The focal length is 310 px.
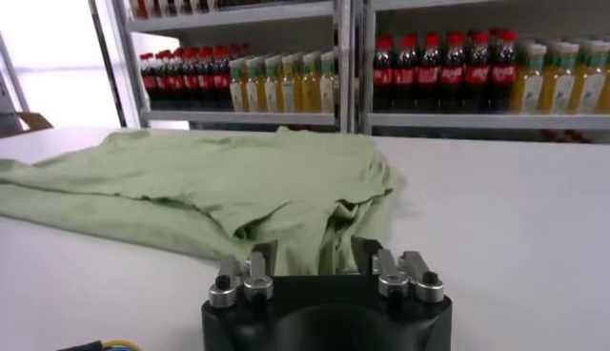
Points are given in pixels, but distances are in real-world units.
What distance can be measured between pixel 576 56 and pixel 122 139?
115.1 centimetres

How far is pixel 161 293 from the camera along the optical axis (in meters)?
0.224

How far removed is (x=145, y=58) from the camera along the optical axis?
4.203ft

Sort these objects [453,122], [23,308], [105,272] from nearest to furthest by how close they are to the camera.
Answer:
1. [23,308]
2. [105,272]
3. [453,122]

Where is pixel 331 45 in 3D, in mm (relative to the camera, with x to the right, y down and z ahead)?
(97, -560, 1326)

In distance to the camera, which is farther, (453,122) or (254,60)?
(254,60)

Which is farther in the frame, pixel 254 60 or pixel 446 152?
pixel 254 60

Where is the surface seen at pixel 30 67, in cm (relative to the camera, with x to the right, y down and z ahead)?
(-204.7, -80.8, 228.6)

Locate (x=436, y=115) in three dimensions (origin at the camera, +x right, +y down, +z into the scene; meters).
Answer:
(0.400, -0.191, 0.974)

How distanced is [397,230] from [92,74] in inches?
100.93

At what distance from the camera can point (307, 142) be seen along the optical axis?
525 mm

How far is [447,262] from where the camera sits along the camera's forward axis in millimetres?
242

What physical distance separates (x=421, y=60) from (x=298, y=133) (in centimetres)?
61.5

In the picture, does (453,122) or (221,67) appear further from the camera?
(221,67)

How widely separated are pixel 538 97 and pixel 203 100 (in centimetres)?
115.3

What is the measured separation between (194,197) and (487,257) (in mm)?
283

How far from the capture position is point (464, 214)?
0.307 metres

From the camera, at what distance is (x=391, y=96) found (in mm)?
1038

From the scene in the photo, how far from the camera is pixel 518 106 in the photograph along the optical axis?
923 mm

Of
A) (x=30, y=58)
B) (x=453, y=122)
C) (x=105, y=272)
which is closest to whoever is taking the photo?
(x=105, y=272)

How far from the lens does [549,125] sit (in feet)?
2.925

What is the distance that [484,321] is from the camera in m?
0.190

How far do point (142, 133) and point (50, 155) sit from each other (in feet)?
0.526
